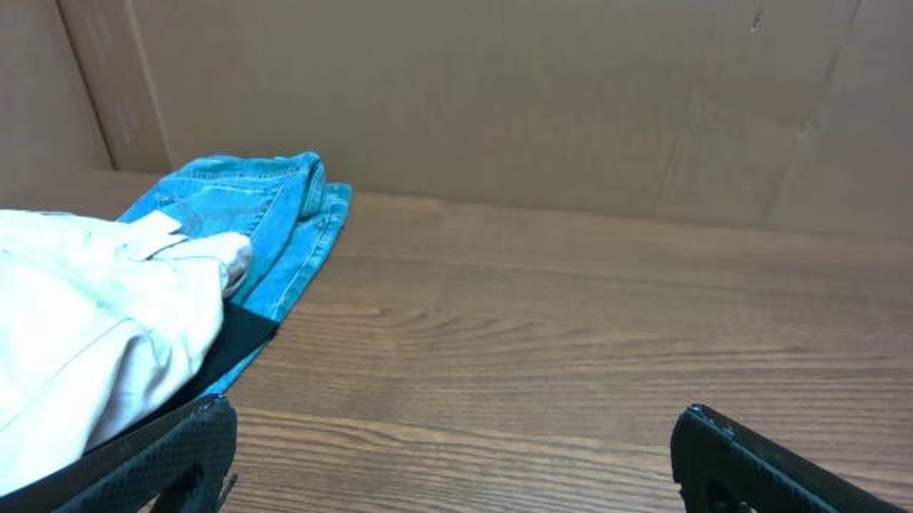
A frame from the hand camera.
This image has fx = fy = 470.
Estimate the straight-line distance from the gripper tips to the pale fabric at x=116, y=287. Roughly is fine.
34 cm
